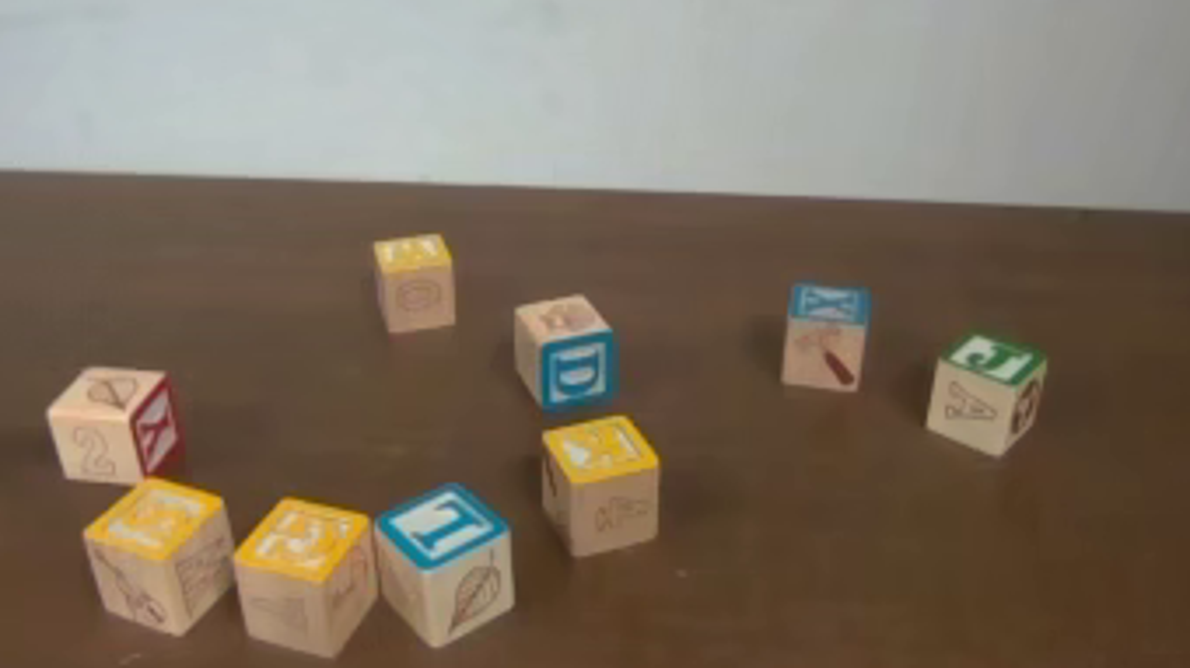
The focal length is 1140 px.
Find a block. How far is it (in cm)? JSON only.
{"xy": [309, 585], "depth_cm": 31.9}
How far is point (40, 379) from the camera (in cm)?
46.9
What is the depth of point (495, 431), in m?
0.433
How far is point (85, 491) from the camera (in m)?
0.402
